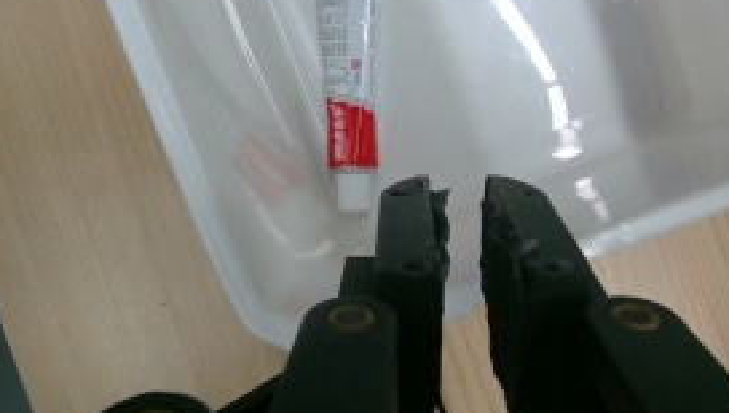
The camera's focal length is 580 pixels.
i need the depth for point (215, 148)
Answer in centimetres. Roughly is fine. Point (215, 148) sits about 27cm away.
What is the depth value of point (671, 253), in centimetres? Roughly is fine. Its depth is about 25cm.
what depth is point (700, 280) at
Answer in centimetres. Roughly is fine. Close to 25cm.
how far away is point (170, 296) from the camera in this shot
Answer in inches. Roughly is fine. Approximately 11in.
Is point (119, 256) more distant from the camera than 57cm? No.
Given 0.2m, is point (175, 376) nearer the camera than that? No.
